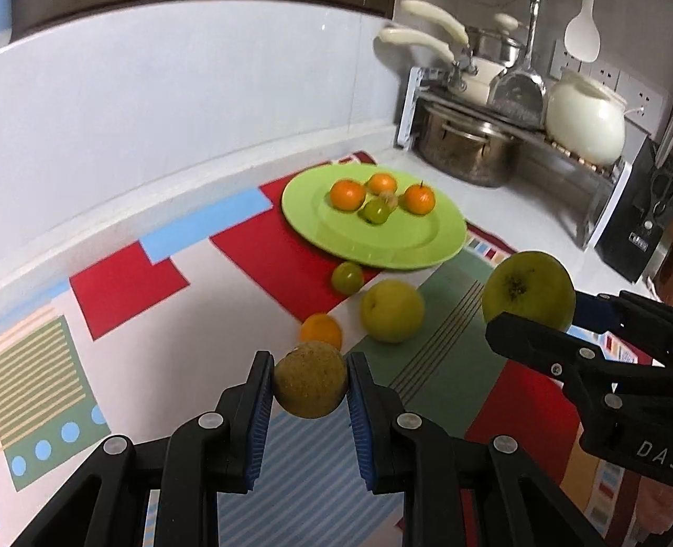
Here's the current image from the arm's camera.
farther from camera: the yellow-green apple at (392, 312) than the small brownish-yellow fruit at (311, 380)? yes
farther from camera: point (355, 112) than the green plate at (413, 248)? yes
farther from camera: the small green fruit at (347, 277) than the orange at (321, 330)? yes
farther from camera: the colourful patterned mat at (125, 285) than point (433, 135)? no
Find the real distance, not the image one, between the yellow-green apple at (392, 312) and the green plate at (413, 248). The distance is about 12.8 cm.
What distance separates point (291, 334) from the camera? Approximately 25.0 cm.
